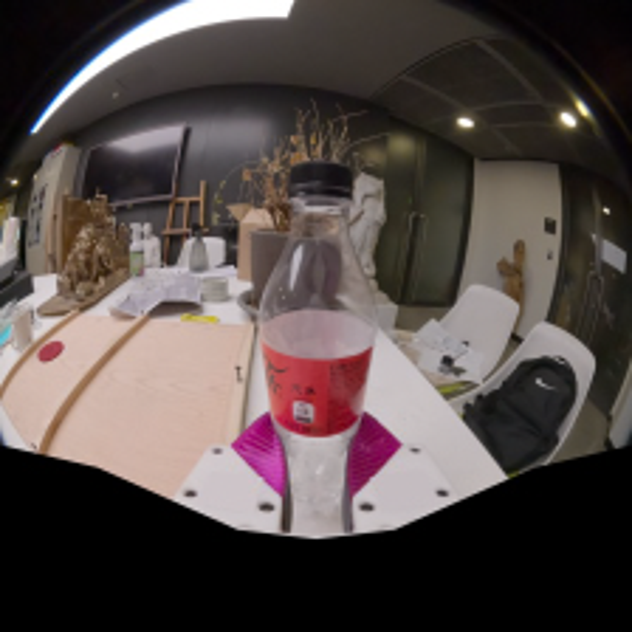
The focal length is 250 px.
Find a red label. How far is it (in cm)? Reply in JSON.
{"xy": [311, 399], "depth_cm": 9.3}
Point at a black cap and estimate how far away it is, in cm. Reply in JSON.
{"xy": [311, 176], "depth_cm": 8.0}
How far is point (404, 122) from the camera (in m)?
2.422
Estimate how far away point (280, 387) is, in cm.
9.6
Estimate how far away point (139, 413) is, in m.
0.229
